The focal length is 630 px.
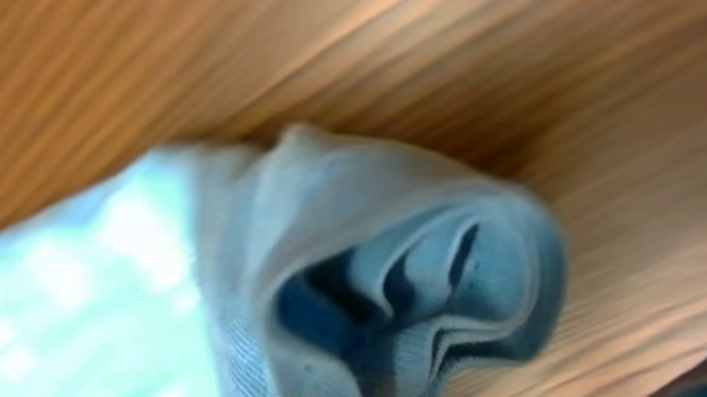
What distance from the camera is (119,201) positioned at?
11.57 inches

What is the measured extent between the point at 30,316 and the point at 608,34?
1.021ft

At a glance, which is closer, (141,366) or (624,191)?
(624,191)

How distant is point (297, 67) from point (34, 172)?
0.15 m

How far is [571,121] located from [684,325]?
0.09 metres

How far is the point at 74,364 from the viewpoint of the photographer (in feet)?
1.11

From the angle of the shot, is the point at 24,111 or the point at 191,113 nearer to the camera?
the point at 191,113

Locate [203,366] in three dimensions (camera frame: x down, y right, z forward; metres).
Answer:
(0.085, -0.076, 0.314)

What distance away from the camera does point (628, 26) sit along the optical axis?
219 mm

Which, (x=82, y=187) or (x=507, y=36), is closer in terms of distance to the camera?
(x=507, y=36)

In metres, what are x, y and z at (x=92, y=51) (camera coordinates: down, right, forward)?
(-0.065, -0.116, 0.276)

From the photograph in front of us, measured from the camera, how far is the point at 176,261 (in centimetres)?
29.6

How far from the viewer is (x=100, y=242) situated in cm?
30.5

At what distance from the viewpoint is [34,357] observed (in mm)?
344

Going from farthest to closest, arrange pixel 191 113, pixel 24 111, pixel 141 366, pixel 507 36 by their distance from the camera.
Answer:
pixel 141 366, pixel 24 111, pixel 191 113, pixel 507 36

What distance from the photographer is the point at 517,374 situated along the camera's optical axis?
0.28 m

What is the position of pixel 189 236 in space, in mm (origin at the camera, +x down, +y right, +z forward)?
(18, -75, 286)

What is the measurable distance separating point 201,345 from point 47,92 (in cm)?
14.1

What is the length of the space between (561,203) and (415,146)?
60 mm

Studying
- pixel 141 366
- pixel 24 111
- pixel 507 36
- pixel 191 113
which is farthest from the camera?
pixel 141 366

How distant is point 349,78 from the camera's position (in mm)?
250

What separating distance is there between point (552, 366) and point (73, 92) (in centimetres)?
24.5

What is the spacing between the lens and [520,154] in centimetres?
24.3
